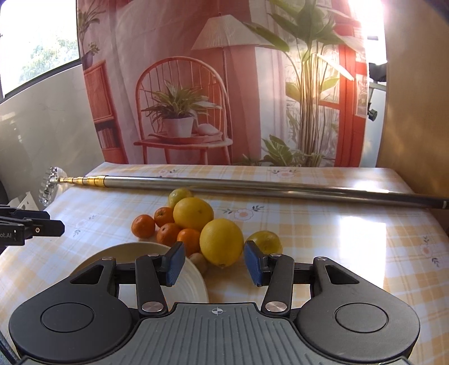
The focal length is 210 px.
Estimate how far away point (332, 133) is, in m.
0.616
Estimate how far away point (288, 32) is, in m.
0.487
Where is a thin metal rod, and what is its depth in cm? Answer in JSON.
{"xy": [265, 189], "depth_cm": 36.3}
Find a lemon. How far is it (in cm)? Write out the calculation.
Position in the image: (222, 237)
Endpoints: (211, 262), (232, 221)
Span in the image = sqrt((232 - 211)^2 + (262 - 221)^2) = 46 px
Real span ≈ 5.5 cm
Distance from the camera = focal length * real span / span in the image = 210 * 5.5 / 46 = 25.1 cm
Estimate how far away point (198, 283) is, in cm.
21.3
